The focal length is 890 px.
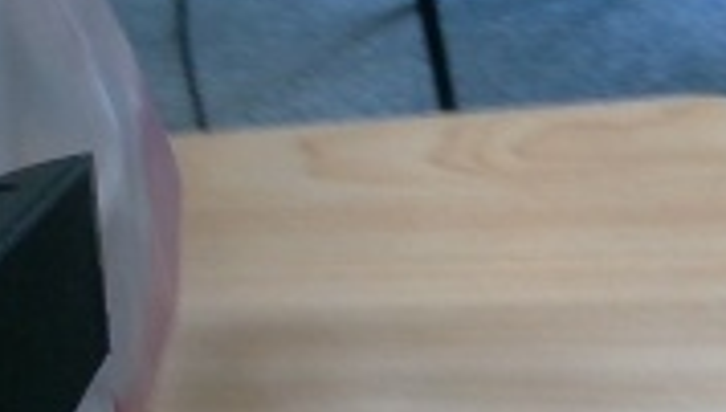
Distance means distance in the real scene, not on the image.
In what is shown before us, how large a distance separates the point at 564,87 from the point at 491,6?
0.20 metres

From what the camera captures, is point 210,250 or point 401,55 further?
point 401,55

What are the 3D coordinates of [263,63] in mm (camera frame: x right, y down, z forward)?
(-148, -213, 1308)

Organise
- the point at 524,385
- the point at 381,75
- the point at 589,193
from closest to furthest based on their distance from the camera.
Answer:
the point at 524,385
the point at 589,193
the point at 381,75

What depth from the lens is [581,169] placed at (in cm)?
30.2

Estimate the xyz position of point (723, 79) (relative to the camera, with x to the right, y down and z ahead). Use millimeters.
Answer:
(449, -158, 1097)

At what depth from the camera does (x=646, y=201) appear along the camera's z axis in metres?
0.29

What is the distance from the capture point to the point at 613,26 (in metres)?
1.19

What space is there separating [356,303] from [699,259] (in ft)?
0.35

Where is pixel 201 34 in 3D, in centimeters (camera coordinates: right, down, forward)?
(-25.4, -27.1, 138.8)

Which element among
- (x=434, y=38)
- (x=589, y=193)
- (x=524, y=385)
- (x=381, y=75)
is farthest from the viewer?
(x=381, y=75)

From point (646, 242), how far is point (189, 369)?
0.493 ft

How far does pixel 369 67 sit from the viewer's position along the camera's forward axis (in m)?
1.25

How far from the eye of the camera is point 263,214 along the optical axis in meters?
0.32

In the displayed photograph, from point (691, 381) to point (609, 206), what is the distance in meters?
0.07

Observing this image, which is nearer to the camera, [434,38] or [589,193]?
[589,193]

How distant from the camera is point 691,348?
0.25 metres

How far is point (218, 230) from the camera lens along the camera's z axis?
0.32 metres

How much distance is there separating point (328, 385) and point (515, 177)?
97 mm

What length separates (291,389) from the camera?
0.27 meters

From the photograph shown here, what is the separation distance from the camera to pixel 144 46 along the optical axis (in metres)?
1.40

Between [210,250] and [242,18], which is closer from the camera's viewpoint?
[210,250]

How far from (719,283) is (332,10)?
114.6 cm
